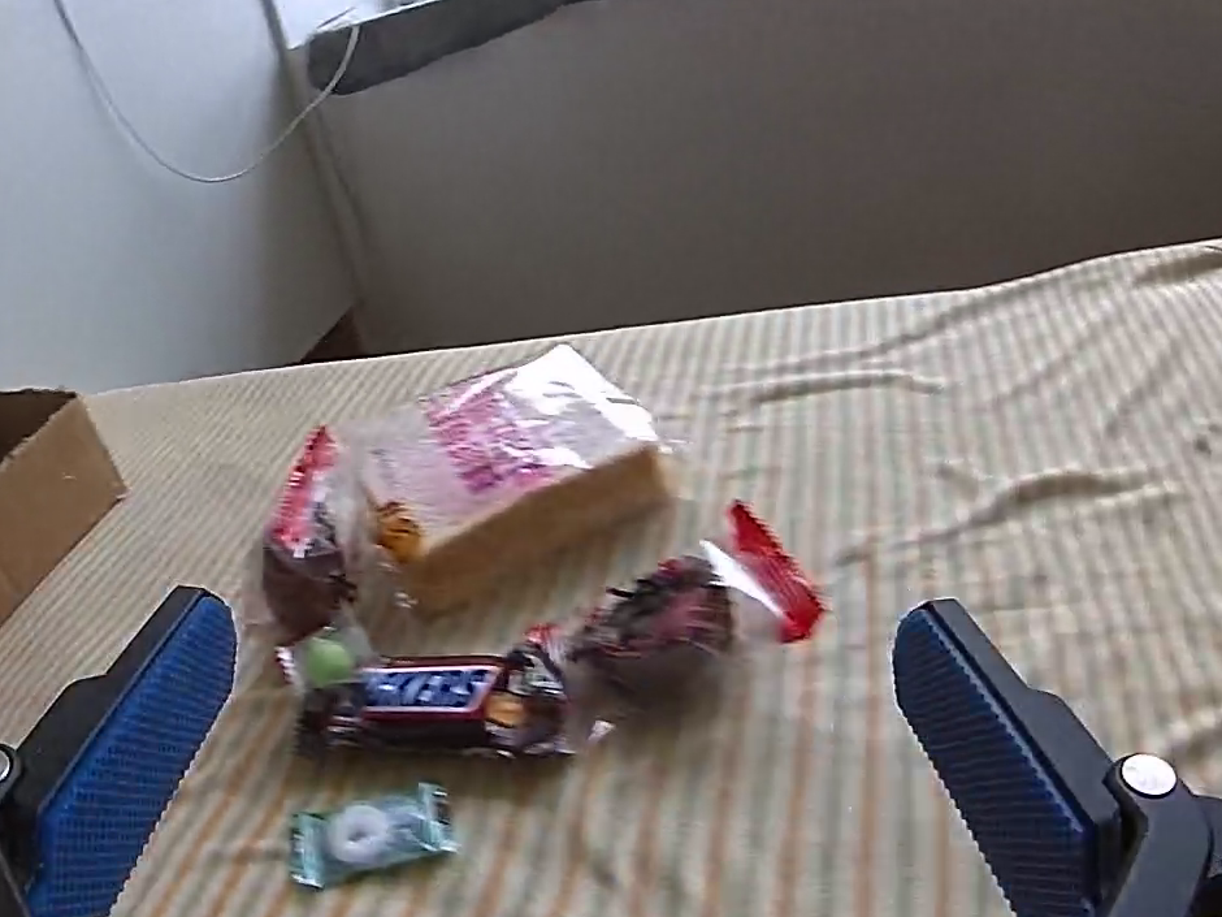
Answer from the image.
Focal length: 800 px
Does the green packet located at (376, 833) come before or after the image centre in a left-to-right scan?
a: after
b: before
b
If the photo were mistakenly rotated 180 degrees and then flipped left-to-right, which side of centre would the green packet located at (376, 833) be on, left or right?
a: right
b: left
b
